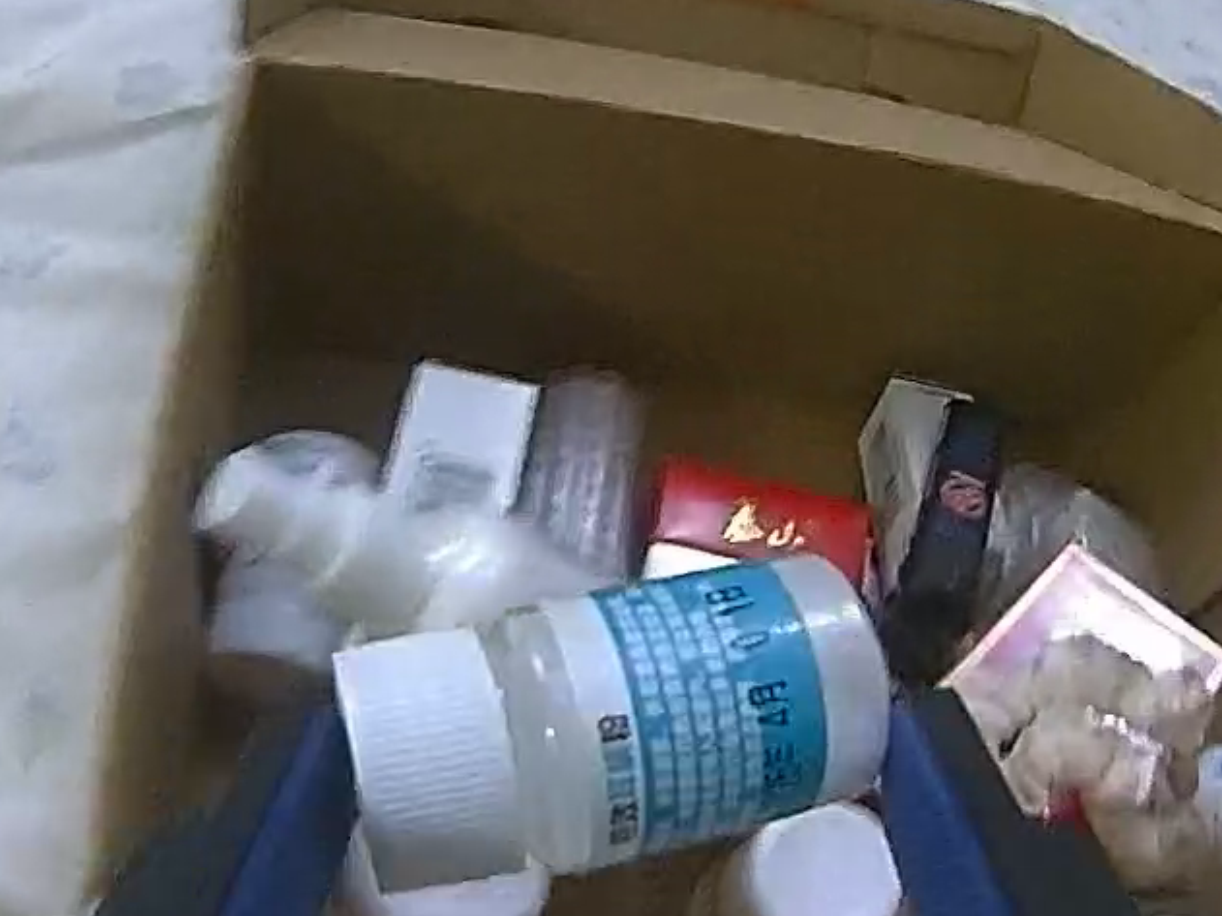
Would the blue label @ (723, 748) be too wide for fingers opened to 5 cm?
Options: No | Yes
No
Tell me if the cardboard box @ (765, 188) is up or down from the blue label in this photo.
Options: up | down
up
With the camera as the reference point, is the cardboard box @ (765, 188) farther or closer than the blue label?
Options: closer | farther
farther
